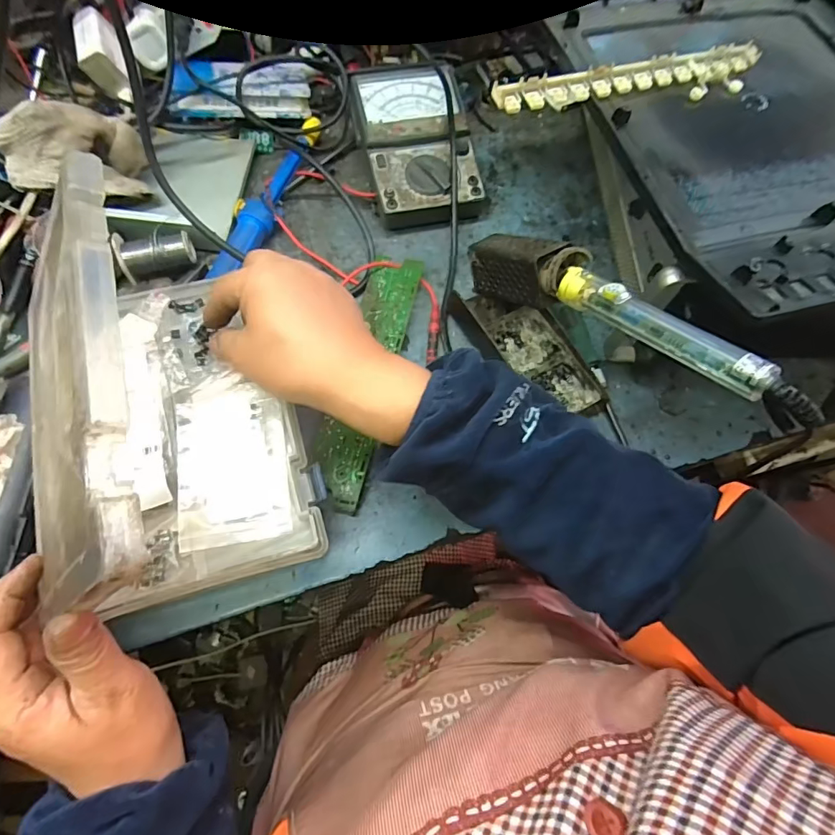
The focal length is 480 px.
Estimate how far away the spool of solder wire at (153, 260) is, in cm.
44.2
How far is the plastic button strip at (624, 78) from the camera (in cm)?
37.2
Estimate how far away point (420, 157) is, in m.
0.481
